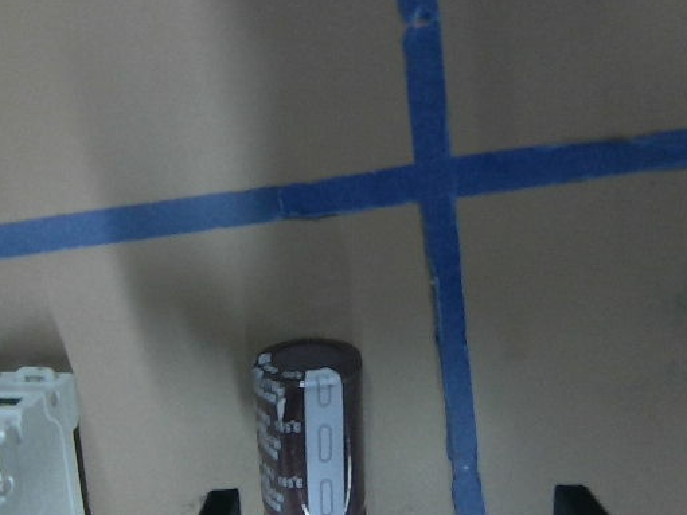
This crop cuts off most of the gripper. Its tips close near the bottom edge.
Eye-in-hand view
[INFO] in-plane offset from the gripper's centerline to the capacitor @ [307, 379]: Left: 2 centimetres and up: 3 centimetres
